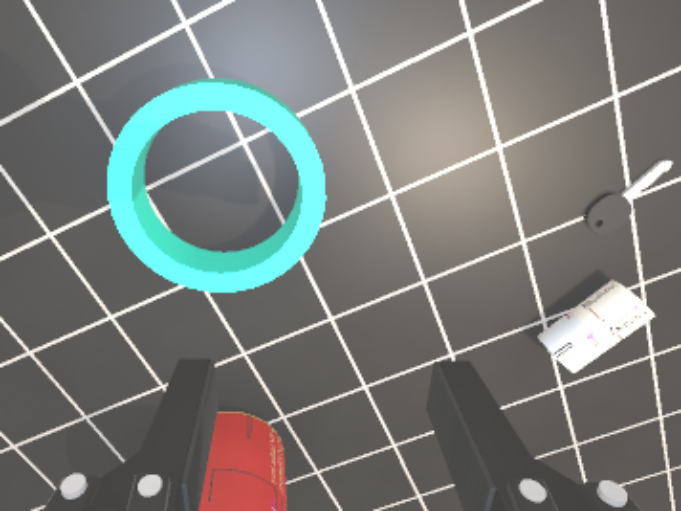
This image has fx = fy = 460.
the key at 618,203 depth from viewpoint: 10.1 in.
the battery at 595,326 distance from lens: 10.4 in.
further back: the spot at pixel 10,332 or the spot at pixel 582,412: The spot at pixel 582,412.
